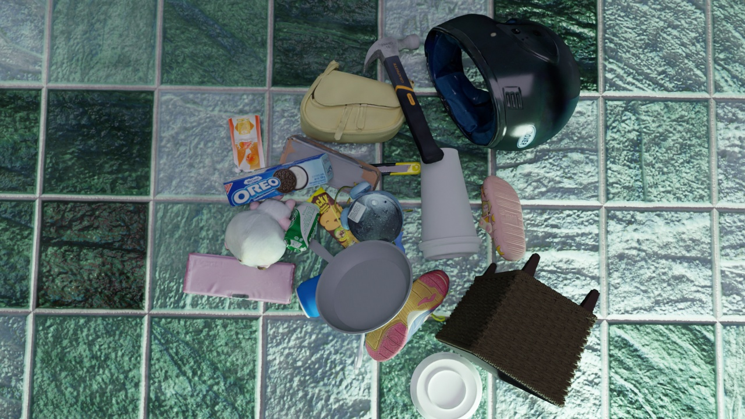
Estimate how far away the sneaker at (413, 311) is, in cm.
113.8
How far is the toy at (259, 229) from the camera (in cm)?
113.6
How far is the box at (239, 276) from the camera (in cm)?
115.6
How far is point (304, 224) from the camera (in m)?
1.087
